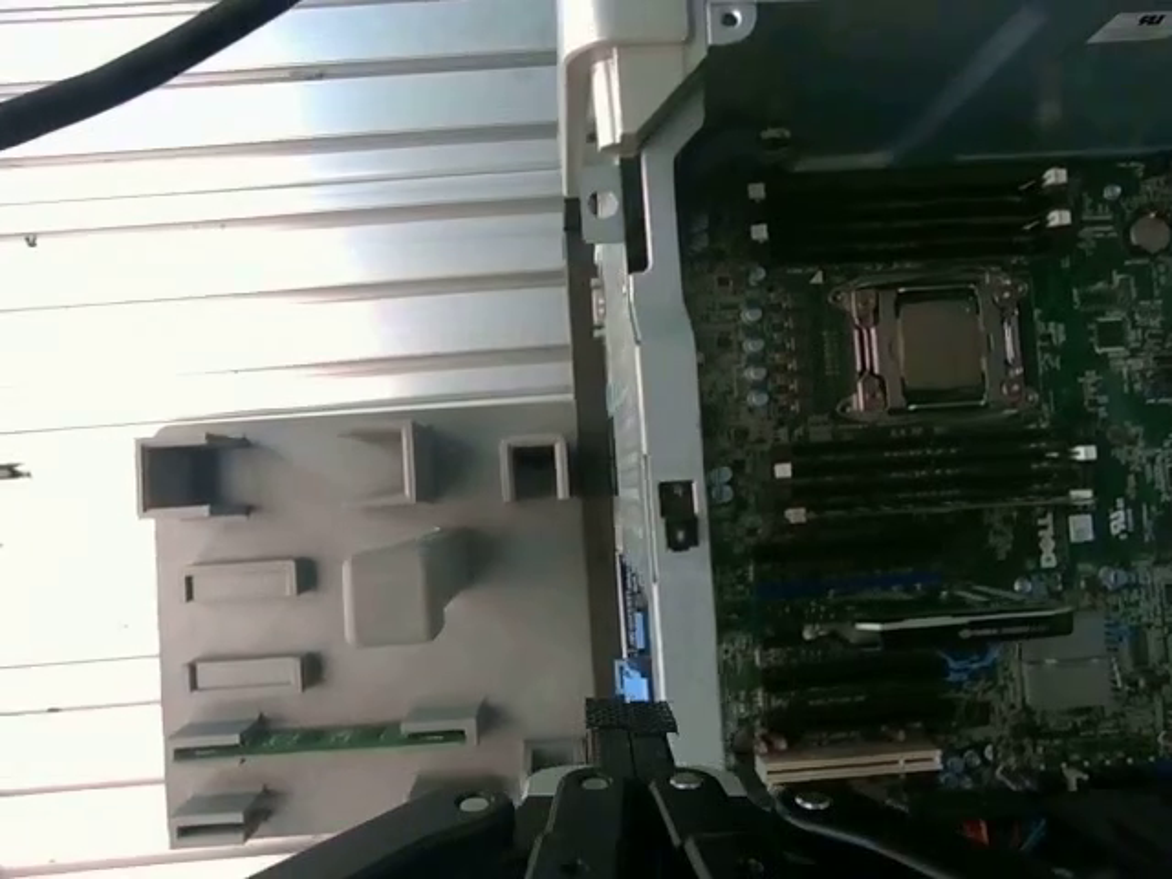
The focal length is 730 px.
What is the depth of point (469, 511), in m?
0.364
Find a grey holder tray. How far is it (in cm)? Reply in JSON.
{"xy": [365, 640], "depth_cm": 22.5}
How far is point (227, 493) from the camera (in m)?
0.363
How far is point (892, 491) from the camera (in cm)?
35.6
